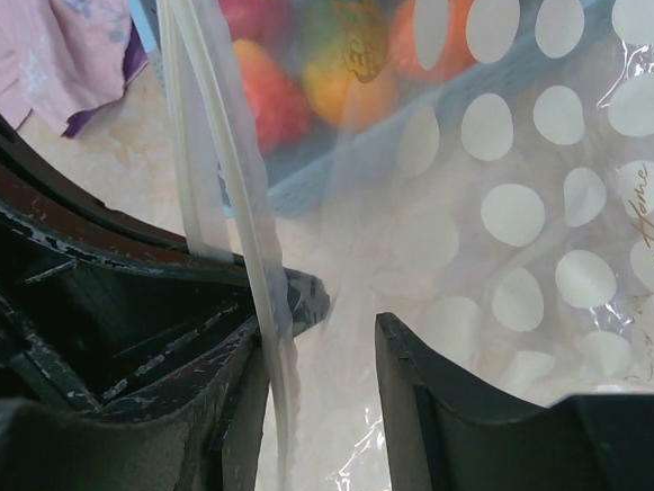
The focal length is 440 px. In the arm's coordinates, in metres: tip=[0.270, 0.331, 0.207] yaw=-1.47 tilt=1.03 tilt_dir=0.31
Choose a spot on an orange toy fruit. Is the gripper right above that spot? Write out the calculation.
Orange toy fruit: pixel (455, 60)
Spot straight below the gripper: (413, 321)
Gap right in the image ~ 0.040 m
Gap up in the image ~ 0.163 m
Image right, in the arm's axes = (cos(yaw), sin(yaw)) = (cos(-1.47), sin(-1.47)) = (0.101, -0.995)
Image up, in the arm's axes = (-sin(yaw), cos(yaw)) = (0.995, 0.101)
Move = gap right * image right + gap up * image up = 0.040 * (0.101, -0.995) + 0.163 * (0.995, 0.101) = (0.166, -0.023) m
Target = tip + move = (0.270, 0.331) + (0.166, -0.023) = (0.436, 0.308) m
Length of the move = sqrt(0.166**2 + (-0.023)**2) = 0.168 m
Lined up (within 0.02 m)? 0.168 >= 0.02, so no
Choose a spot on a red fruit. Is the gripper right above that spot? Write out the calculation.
Red fruit: pixel (277, 101)
Spot straight below the gripper: (413, 321)
Gap right in the image ~ -0.084 m
Gap up in the image ~ 0.155 m
Image right, in the arm's axes = (cos(yaw), sin(yaw)) = (cos(-1.47), sin(-1.47)) = (0.101, -0.995)
Image up, in the arm's axes = (-sin(yaw), cos(yaw)) = (0.995, 0.101)
Move = gap right * image right + gap up * image up = -0.084 * (0.101, -0.995) + 0.155 * (0.995, 0.101) = (0.146, 0.099) m
Target = tip + move = (0.270, 0.331) + (0.146, 0.099) = (0.416, 0.430) m
Length of the move = sqrt(0.146**2 + 0.099**2) = 0.176 m
Lined up (within 0.02 m)? 0.176 >= 0.02, so no
